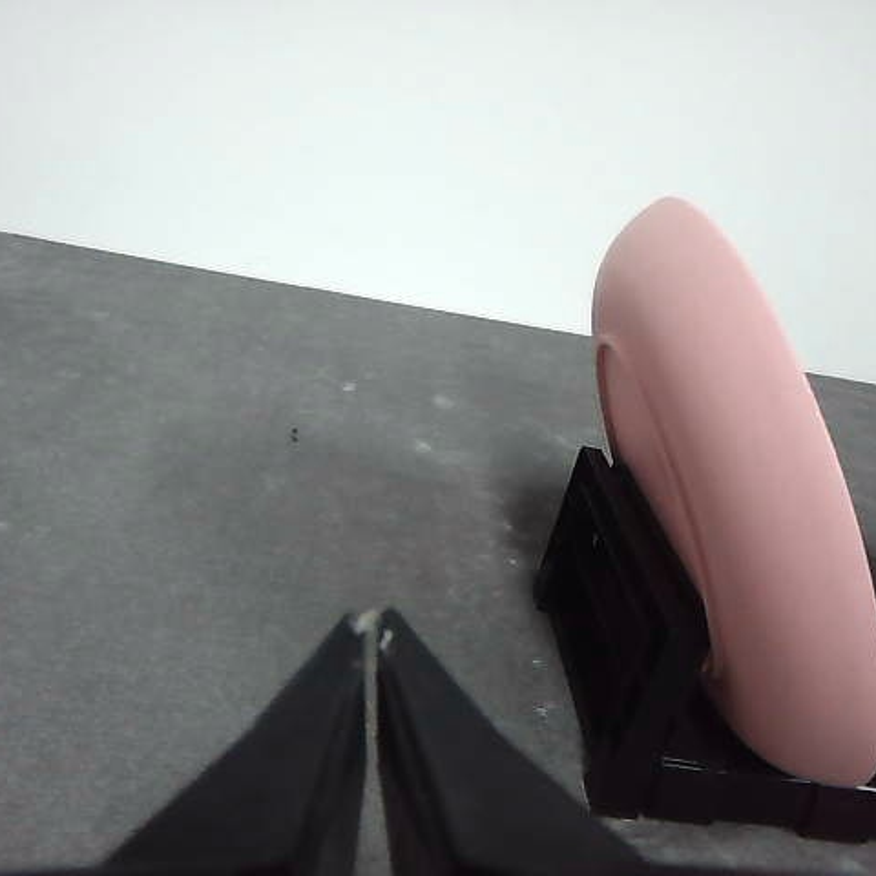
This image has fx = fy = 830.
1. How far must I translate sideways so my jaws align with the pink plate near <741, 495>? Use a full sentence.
The left/right gap between the gripper fingers and the pink plate near <741, 495> measures 0.092m to the right.
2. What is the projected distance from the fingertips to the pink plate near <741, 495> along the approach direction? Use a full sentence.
Looking down the gripper's axis, the fingertips are behind the pink plate near <741, 495> by 0.086m.
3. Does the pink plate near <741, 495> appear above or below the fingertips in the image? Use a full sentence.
The pink plate near <741, 495> appears above the fingertips in the image.
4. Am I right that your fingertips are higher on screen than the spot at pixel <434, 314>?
No.
